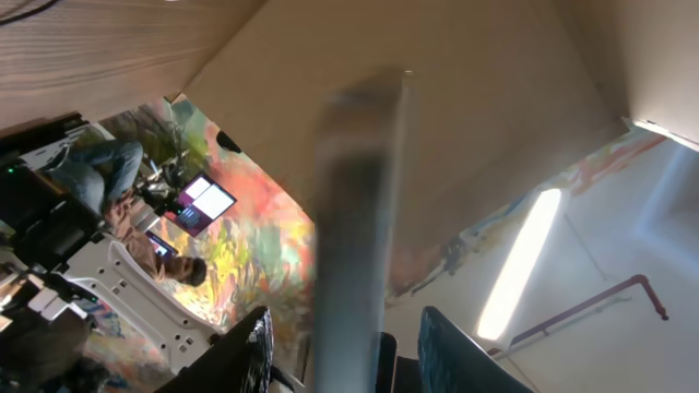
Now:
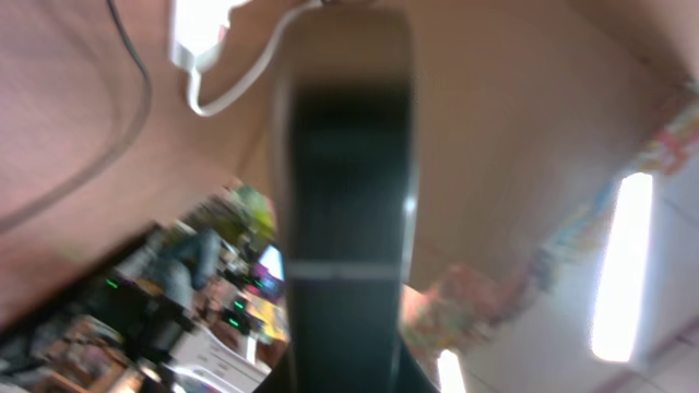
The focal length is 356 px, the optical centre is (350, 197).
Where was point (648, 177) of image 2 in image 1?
[558, 193]
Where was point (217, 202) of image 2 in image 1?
[149, 115]
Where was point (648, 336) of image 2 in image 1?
[518, 324]
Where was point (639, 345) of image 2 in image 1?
[509, 329]
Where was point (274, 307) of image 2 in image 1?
[191, 238]
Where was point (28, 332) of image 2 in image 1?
moved
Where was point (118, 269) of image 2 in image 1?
[23, 158]
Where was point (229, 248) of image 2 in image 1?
[153, 166]
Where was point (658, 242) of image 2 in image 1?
[549, 250]
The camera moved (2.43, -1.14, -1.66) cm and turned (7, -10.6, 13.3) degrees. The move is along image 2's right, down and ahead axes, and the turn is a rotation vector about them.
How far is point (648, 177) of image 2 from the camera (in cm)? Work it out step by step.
In image 1: (558, 193)
Lens distortion: small
With the camera's turn undone = (558, 193) rotated by (-7, 10.6, -13.3) degrees = (655, 176)
Shift in x = 655 - 648 = 7 px, too small to triangulate
Estimated depth ≈ 256.6 cm
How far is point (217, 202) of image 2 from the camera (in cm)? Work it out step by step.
In image 1: (149, 115)
Lens distortion: small
With the camera's turn undone = (149, 115) rotated by (-7, 10.6, -13.3) degrees = (223, 201)
Shift in x = 223 - 217 = 6 px, too small to triangulate
Estimated depth ≈ 244.7 cm
